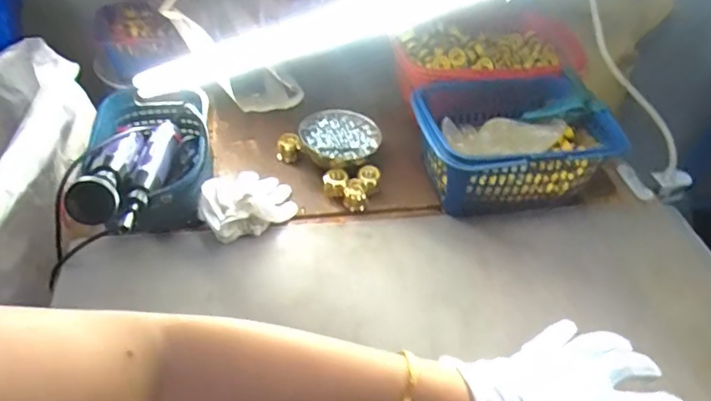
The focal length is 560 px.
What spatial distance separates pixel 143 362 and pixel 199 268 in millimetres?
358

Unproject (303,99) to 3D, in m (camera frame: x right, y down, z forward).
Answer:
(-0.081, -0.157, 0.876)

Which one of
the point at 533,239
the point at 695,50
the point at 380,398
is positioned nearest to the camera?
the point at 380,398

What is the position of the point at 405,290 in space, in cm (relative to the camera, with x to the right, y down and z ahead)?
(5.6, 10.0, 62.4)

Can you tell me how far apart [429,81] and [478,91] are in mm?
76

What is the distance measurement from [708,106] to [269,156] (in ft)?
3.312

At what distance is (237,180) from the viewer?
0.691m

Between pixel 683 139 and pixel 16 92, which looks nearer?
pixel 16 92

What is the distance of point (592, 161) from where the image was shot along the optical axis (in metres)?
0.682

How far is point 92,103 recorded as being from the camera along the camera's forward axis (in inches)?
31.58

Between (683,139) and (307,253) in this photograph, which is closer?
(307,253)

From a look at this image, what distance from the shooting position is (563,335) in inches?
17.42

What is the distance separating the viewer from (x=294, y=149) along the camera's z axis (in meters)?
0.773

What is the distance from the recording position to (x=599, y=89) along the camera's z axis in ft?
3.754

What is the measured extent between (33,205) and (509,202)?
1.870 feet

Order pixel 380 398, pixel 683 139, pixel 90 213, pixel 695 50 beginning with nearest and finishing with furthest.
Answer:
pixel 380 398
pixel 90 213
pixel 695 50
pixel 683 139

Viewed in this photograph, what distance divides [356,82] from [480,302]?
15.41 inches

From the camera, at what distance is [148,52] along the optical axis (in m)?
0.880

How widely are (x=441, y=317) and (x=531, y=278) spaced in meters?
0.113

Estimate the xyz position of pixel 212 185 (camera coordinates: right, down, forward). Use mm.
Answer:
(-171, -17, 669)

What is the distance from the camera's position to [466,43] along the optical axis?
849 mm

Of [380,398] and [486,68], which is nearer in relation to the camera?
[380,398]

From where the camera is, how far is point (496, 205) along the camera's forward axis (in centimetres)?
71.0
